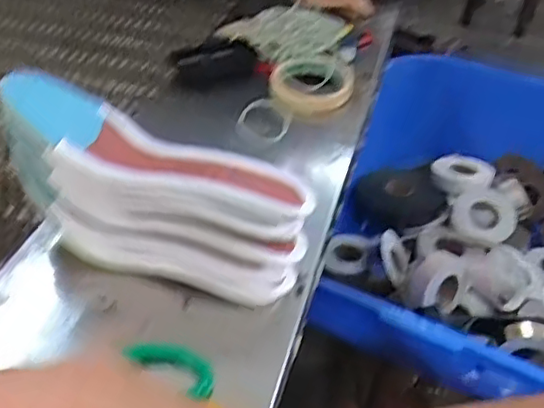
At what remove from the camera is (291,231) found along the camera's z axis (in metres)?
0.445

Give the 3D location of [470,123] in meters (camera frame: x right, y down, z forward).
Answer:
(0.370, -0.150, 1.182)

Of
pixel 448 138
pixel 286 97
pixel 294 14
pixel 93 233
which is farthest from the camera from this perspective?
pixel 448 138

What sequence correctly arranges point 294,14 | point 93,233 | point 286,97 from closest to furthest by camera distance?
point 93,233
point 286,97
point 294,14

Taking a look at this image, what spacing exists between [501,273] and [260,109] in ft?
1.206

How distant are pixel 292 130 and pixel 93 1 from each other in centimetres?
49.1

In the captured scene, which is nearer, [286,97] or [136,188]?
[136,188]

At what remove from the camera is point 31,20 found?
91.7cm

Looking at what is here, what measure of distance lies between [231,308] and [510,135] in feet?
2.945

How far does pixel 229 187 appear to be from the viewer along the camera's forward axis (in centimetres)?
43.0

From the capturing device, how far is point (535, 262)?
2.835ft

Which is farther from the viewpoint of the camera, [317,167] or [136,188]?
[317,167]

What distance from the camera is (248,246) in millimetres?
447

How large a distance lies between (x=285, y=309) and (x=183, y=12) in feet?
2.139

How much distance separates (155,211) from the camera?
44.3cm

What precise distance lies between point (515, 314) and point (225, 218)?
17.52 inches

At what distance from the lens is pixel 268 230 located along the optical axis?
0.442m

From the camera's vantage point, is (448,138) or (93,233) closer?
(93,233)

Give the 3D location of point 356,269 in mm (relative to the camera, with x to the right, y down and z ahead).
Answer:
(108, 83, 808)

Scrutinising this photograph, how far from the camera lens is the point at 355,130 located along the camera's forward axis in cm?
70.6

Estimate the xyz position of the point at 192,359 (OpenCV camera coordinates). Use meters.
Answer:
(-0.053, 0.104, 0.423)

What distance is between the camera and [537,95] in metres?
1.072

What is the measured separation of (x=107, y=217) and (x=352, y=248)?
45.5 cm
